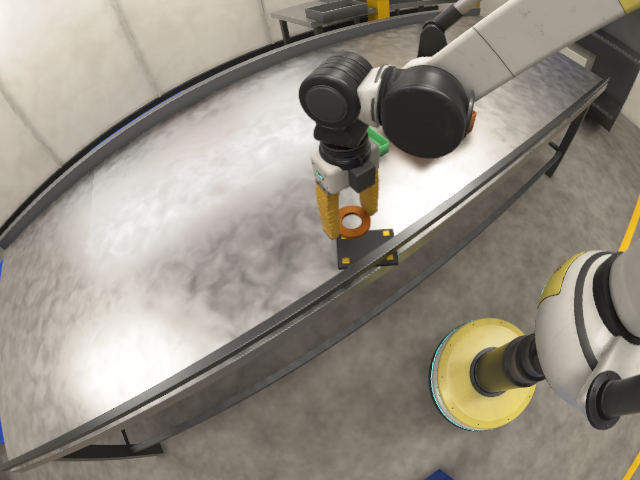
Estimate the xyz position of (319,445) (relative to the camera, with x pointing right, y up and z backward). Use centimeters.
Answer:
(-0.2, -90.4, -106.6)

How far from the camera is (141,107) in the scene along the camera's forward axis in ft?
8.65

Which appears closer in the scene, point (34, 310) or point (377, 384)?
point (34, 310)

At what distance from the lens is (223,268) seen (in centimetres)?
60.9

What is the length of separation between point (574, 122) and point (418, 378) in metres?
1.78

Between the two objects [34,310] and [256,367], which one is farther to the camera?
[256,367]

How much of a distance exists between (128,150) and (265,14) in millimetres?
2782

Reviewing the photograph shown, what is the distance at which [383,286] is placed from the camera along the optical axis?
1.43 m

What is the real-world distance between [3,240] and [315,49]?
1.75m

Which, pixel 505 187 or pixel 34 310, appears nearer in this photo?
pixel 34 310

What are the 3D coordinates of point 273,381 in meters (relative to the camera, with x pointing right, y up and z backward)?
(-0.178, -0.542, -1.020)

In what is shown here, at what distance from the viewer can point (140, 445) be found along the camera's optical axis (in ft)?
2.92

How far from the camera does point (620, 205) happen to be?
142.4 centimetres

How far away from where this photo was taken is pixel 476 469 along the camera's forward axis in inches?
34.82

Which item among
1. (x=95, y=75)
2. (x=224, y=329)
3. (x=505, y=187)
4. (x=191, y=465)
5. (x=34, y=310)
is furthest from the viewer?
(x=95, y=75)

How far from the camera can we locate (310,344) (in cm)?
132.4

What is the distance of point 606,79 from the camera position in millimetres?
858

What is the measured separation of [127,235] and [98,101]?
2.86m

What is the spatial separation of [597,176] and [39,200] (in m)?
3.60

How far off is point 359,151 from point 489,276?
136.1cm

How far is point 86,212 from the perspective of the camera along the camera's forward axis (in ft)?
2.63

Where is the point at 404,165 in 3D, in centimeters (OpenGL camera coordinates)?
(21.3, 18.7, -69.8)

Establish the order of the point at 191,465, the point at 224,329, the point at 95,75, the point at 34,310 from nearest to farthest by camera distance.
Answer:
the point at 224,329
the point at 34,310
the point at 191,465
the point at 95,75
